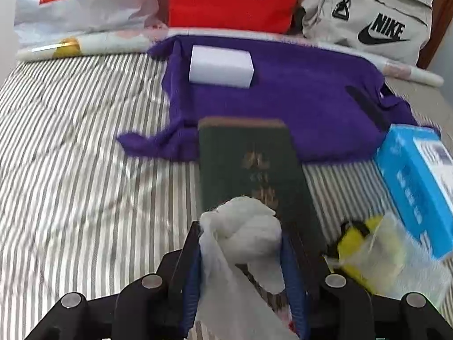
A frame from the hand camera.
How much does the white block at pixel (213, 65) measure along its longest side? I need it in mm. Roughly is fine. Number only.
80
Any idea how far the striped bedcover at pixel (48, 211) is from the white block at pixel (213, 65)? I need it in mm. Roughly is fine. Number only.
253
